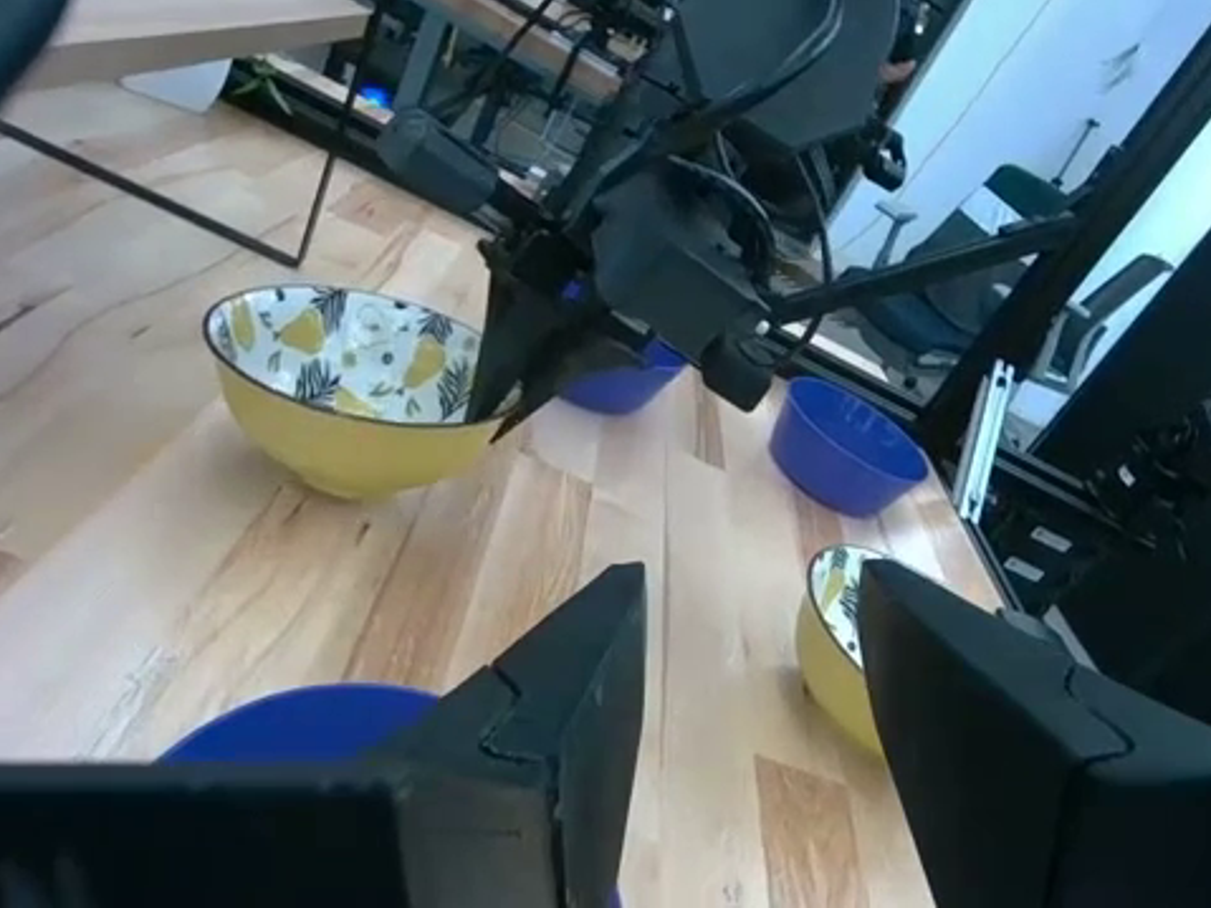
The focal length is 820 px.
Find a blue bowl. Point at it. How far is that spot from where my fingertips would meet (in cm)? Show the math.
Where the fingertips would meet: pixel (761, 604), depth ≈ 11.0 cm
Blue bowl: pixel (835, 461), depth ≈ 55.8 cm
Ahead = object depth - fingertip depth = 55.8 - 11.0 = 44.8 cm
Right of the fingertips ≈ 9.2 cm
Down from the fingertips ≈ -1.9 cm
Total distance = √(ahead² + right² + down²) = √(44.8² + 9.2² + (-1.9)²) = 45.8 cm
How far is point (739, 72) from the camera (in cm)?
24.5
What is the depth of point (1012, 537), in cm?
82.4
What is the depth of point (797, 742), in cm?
36.5
